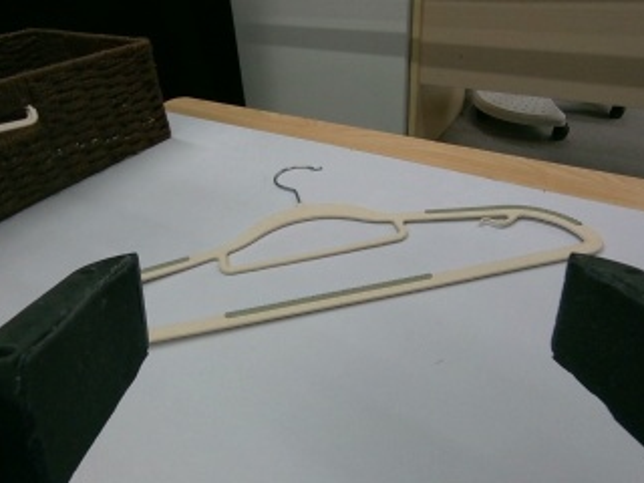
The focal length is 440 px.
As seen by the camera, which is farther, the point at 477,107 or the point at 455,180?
the point at 477,107

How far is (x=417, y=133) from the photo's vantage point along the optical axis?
63.80 inches

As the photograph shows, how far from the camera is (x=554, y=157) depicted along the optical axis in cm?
165.1

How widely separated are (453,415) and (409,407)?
0.076ft

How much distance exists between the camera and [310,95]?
67.58 inches

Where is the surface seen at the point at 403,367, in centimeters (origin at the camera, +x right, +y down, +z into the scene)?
(4.8, 7.5, 26.1)

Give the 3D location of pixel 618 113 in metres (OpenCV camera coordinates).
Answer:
(1.251, -0.540, 1.867)

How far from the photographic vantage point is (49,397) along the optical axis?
2.44 inches

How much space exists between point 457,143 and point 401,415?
1713 mm

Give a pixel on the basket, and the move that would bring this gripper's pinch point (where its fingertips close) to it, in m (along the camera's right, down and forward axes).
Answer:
[33, 141], offset (-0.291, -0.105, 0.309)

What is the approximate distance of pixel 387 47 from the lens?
1.457m

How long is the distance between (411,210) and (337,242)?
78 mm

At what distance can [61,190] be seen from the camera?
18.36 inches

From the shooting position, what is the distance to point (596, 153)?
1.655 m

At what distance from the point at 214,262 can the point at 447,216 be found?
0.199 m

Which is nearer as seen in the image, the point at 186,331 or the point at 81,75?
the point at 186,331

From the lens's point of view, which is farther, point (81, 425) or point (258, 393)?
point (258, 393)

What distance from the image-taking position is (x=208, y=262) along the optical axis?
0.351 m
